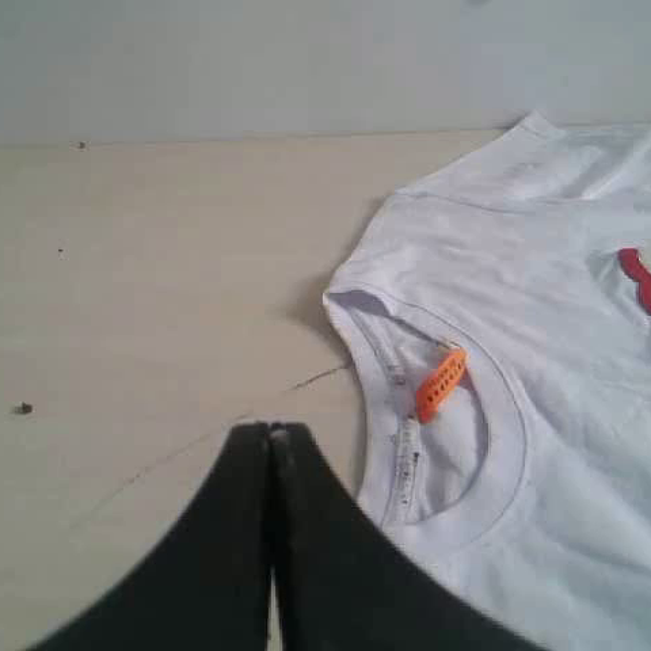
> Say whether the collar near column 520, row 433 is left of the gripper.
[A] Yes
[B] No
[B] No
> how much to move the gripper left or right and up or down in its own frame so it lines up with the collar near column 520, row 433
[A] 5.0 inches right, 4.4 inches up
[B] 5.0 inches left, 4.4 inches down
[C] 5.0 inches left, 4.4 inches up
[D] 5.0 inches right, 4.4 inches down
[D] 5.0 inches right, 4.4 inches down
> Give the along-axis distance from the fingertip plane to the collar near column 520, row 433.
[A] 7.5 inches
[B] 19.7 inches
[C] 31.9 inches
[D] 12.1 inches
[A] 7.5 inches
